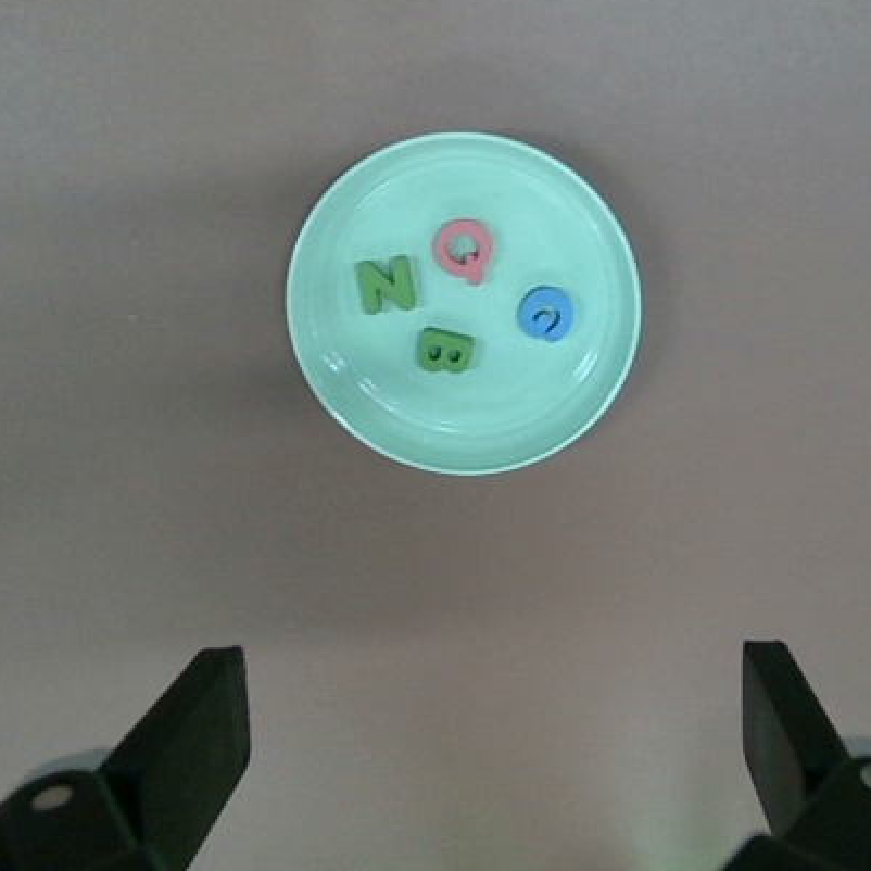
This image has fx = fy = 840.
The move that takes the tool tip to the green letter at x=442, y=350, in its own frame, is 0.049m left, 0.023m up and 0.336m forward.
Moving straight along its axis, the tool tip reaches the level of the mint green plate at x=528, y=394 after 0.346m.
